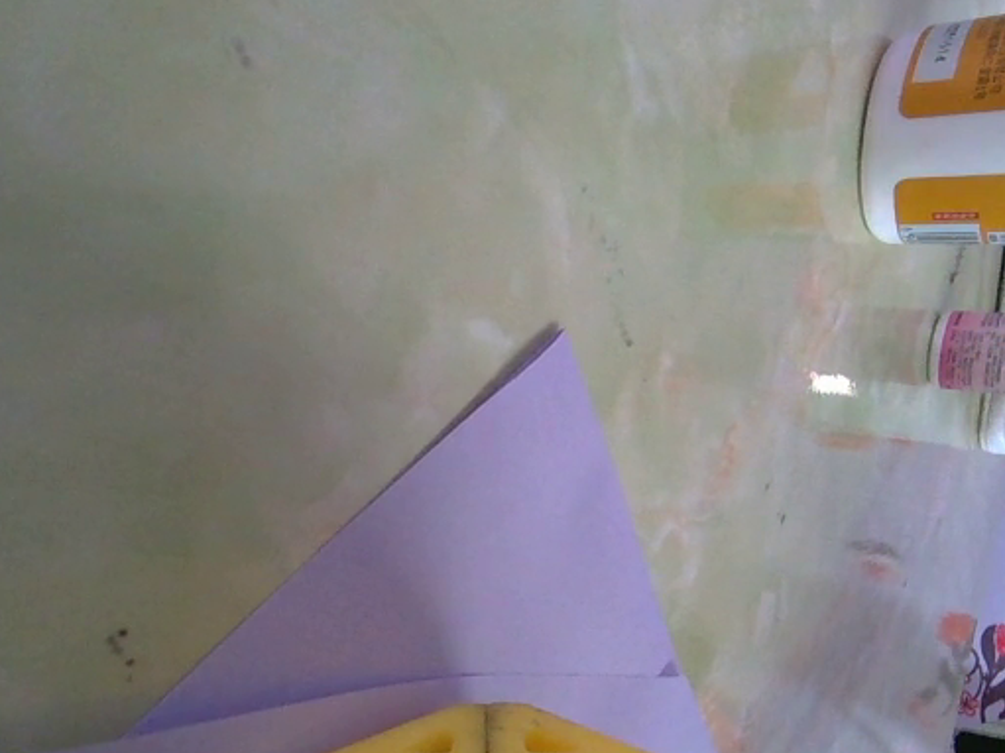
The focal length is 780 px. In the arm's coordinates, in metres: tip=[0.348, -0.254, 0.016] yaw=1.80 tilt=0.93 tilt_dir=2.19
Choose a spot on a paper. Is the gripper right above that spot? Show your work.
Paper: pixel (498, 561)
Going straight down, the gripper lands at: (472, 687)
Gap right in the picture ≈ 0.006 m
Gap up in the picture ≈ 0.015 m
Picture right, in the arm's axes = (cos(yaw), sin(yaw)) = (cos(1.80), sin(1.80)) = (-0.227, 0.974)
Picture up, in the arm's axes = (-sin(yaw), cos(yaw)) = (-0.974, -0.227)
Move = gap right × picture right + gap up × picture up = 0.006 × (-0.227, 0.974) + 0.015 × (-0.974, -0.227) = (-0.016, 0.002) m
Goal = tip + move = (0.348, -0.254) + (-0.016, 0.002) = (0.332, -0.252) m
Distance to move = √((-0.016)² + 0.002²) = 0.016 m
Lined up (within 0.02 m)? 0.016 < 0.02, so yes
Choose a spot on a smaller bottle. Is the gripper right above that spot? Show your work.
Smaller bottle: pixel (992, 352)
Going straight down, the gripper lands at: (472, 687)
Gap right in the picture ≈ 0.253 m
Gap up in the picture ≈ 0.029 m
Picture right, in the arm's axes = (cos(yaw), sin(yaw)) = (cos(1.80), sin(1.80)) = (-0.227, 0.974)
Picture up, in the arm's axes = (-sin(yaw), cos(yaw)) = (-0.974, -0.227)
Move = gap right × picture right + gap up × picture up = 0.253 × (-0.227, 0.974) + 0.029 × (-0.974, -0.227) = (-0.086, 0.240) m
Goal = tip + move = (0.348, -0.254) + (-0.086, 0.240) = (0.262, -0.014) m
Distance to move = √((-0.086)² + 0.240²) = 0.255 m
Lined up (within 0.02 m)? 0.255 ≥ 0.02, so no
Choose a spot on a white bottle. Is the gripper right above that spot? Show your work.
White bottle: pixel (986, 109)
Going straight down, the gripper lands at: (472, 687)
Gap right in the picture ≈ 0.135 m
Gap up in the picture ≈ 0.088 m
Picture right, in the arm's axes = (cos(yaw), sin(yaw)) = (cos(1.80), sin(1.80)) = (-0.227, 0.974)
Picture up, in the arm's axes = (-sin(yaw), cos(yaw)) = (-0.974, -0.227)
Move = gap right × picture right + gap up × picture up = 0.135 × (-0.227, 0.974) + 0.088 × (-0.974, -0.227) = (-0.116, 0.112) m
Goal = tip + move = (0.348, -0.254) + (-0.116, 0.112) = (0.232, -0.142) m
Distance to move = √((-0.116)² + 0.112²) = 0.161 m
Lined up (within 0.02 m)? 0.161 ≥ 0.02, so no
